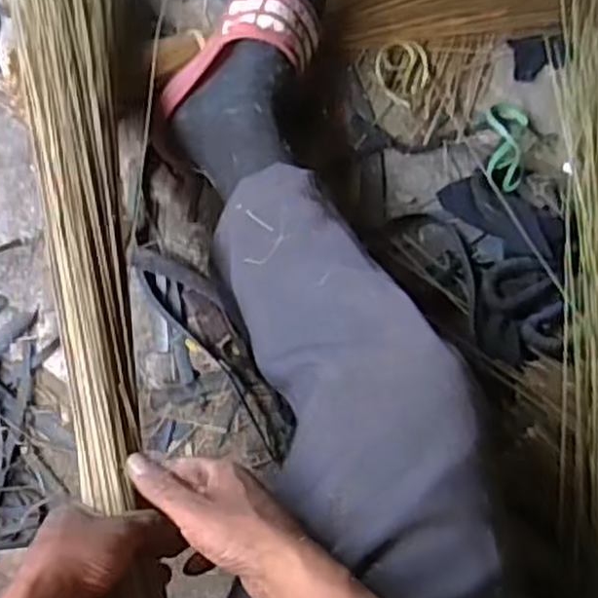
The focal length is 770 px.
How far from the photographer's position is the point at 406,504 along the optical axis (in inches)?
19.85

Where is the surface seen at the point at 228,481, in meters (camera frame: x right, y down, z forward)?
(-0.049, 0.124, 0.512)

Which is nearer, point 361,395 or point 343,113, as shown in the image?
point 361,395

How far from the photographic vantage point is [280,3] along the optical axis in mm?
780

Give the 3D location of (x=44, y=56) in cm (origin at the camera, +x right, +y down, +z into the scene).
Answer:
(-24.0, -22.6, 71.5)

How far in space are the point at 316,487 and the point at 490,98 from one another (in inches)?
22.96

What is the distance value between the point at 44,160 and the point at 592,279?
0.555 metres

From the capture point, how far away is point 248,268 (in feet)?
2.243

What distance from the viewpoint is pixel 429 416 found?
53.1 cm

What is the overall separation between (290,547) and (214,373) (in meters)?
0.337

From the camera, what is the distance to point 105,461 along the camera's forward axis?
555 mm

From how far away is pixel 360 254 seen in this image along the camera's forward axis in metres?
0.654

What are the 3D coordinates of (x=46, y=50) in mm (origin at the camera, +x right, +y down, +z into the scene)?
(-240, -234, 720)

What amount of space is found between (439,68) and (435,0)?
0.076 m

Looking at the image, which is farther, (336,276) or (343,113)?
(343,113)

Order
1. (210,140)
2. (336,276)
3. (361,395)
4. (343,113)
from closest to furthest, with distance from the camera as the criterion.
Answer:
(361,395) → (336,276) → (210,140) → (343,113)

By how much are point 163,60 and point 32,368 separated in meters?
0.354

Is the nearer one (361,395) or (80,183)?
(361,395)

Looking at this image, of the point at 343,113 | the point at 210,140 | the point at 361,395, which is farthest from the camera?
the point at 343,113

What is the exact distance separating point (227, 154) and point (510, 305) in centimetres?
33.4

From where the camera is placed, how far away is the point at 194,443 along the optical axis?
0.776 meters

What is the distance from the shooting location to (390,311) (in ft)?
1.940

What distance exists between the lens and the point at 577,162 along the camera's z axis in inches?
35.53
